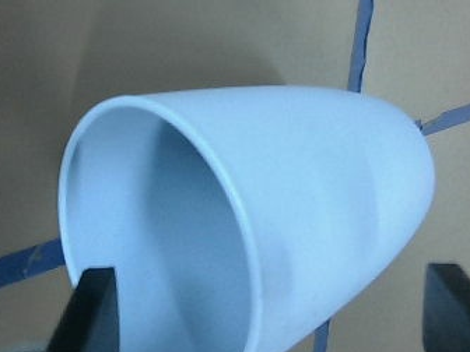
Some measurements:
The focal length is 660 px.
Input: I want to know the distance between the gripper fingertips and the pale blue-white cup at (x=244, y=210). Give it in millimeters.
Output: Estimated at 33 mm.
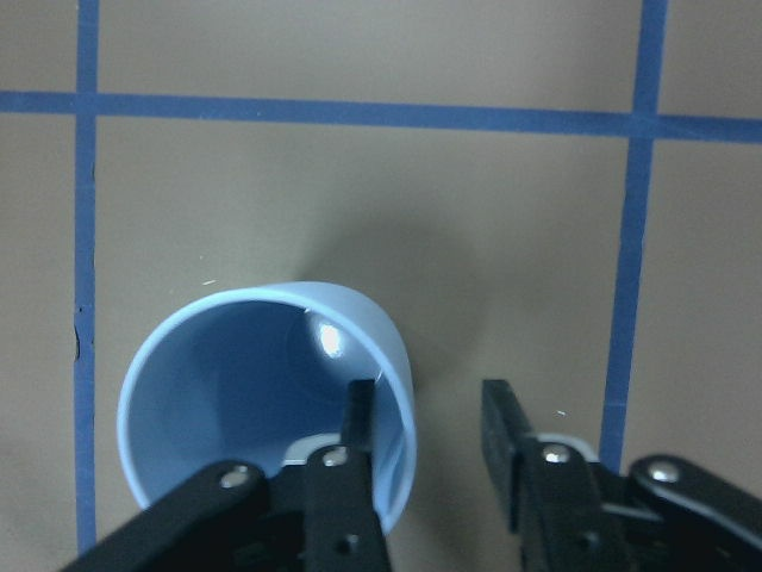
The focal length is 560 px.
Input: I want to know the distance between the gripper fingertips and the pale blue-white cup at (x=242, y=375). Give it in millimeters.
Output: Estimated at 85 mm.
